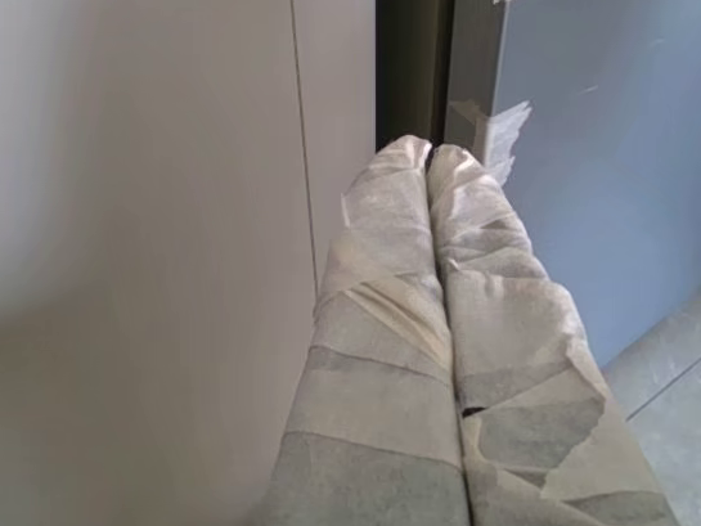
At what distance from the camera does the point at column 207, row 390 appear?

That's 752 mm.

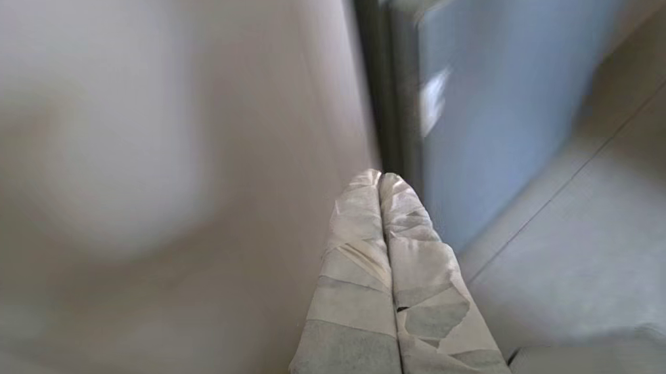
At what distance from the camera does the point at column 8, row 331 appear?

That's 444 mm.

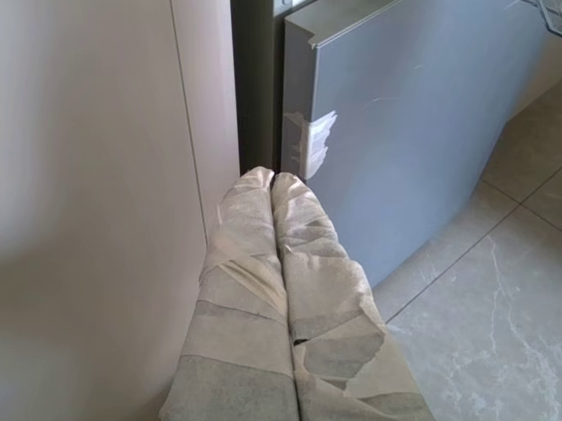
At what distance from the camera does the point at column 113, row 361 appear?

That's 781 mm.

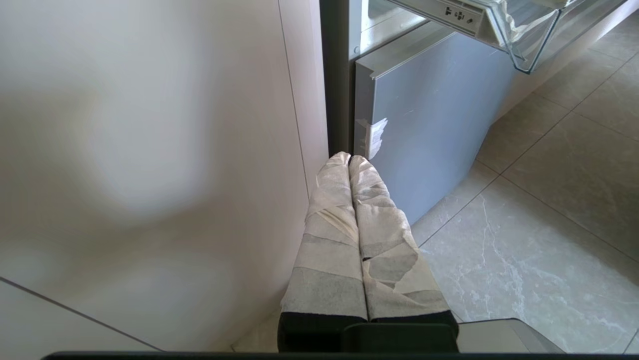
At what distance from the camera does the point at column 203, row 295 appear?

That's 733 mm.

